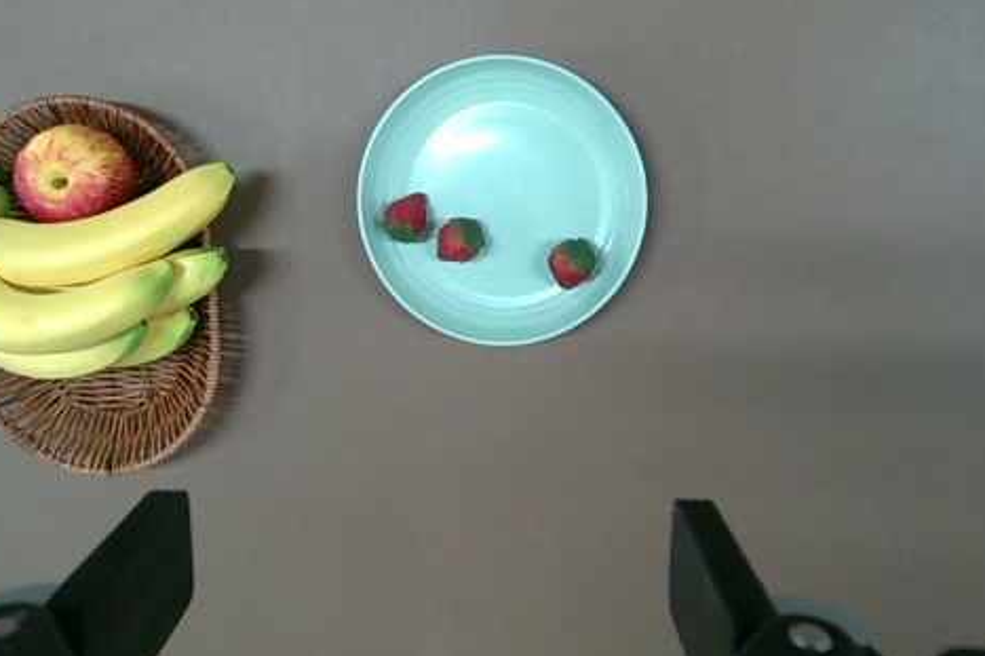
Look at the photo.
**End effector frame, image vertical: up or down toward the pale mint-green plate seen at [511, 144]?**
Should be up.

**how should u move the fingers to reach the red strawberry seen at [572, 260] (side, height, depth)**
Should be 7.0 cm right, 1.2 cm up and 39.2 cm forward.

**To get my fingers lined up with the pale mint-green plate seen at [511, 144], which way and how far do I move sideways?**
My estimate is 2.9 cm right.

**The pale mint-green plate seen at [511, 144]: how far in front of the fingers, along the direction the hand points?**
42.3 cm or so.

